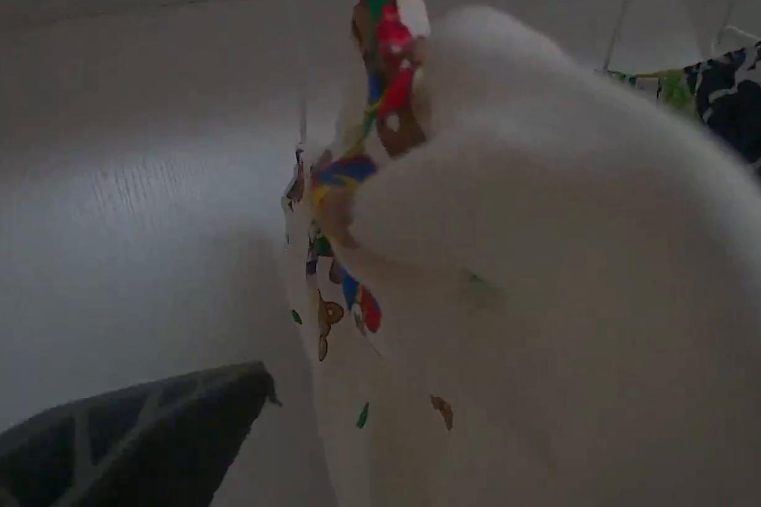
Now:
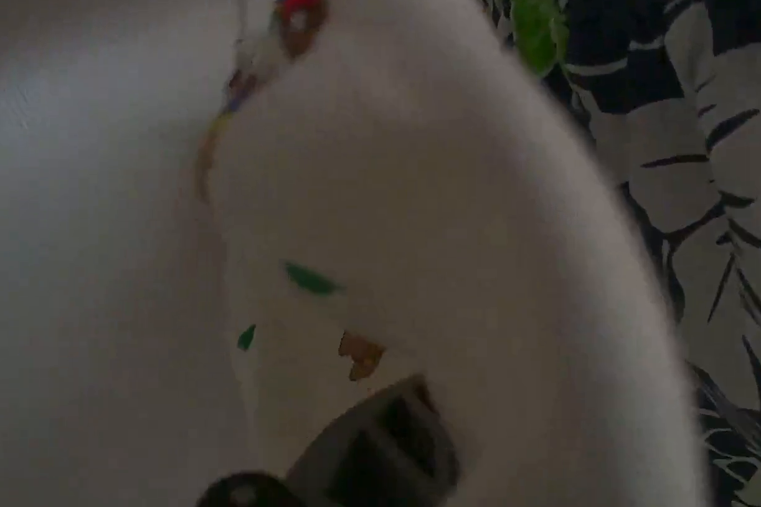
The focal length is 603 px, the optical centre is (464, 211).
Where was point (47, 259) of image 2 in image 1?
[218, 303]
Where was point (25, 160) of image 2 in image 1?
[218, 215]
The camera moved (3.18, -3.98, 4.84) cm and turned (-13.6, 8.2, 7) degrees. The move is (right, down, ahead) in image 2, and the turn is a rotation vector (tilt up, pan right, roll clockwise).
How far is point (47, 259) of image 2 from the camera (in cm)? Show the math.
Match in image 1: (218, 303)
Lens distortion: too large to triangulate
Depth by eye ≈ 37.4 cm
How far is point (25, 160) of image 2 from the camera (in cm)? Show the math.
Match in image 1: (218, 215)
Lens distortion: too large to triangulate
Depth by eye ≈ 36.6 cm
